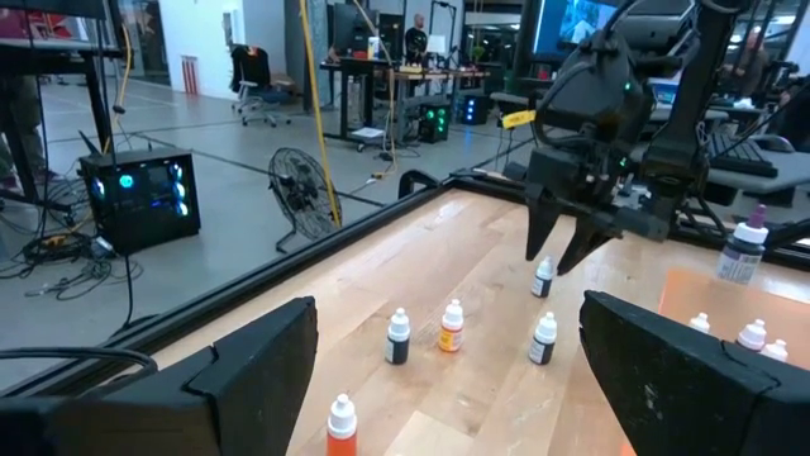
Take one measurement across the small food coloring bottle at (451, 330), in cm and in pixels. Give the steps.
Real span ≈ 4.4 cm
Edges: (451, 303), (451, 351)
Apparent span = 351 − 303 = 48 px
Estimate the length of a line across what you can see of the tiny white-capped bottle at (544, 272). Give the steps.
Real span ≈ 4.6 cm
Edges: (539, 295), (549, 256)
Apparent span = √((549 − 539)² + (295 − 256)²) = 40 px
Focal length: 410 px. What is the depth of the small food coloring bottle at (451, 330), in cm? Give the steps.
Depth = focal length × real span ÷ apparent span = 410 × 4.4 ÷ 48 = 37.6 cm
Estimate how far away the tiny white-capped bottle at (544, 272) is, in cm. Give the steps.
Depth = focal length × real span ÷ apparent span = 410 × 4.6 ÷ 40 = 47.1 cm
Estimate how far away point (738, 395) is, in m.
0.060
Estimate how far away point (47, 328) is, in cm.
146.5
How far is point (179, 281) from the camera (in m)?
1.780
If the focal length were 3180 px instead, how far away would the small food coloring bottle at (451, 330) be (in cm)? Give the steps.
Depth = focal length × real span ÷ apparent span = 3180 × 4.4 ÷ 48 = 291.5 cm
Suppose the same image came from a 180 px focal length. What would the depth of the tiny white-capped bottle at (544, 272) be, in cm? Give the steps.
Depth = focal length × real span ÷ apparent span = 180 × 4.6 ÷ 40 = 20.7 cm
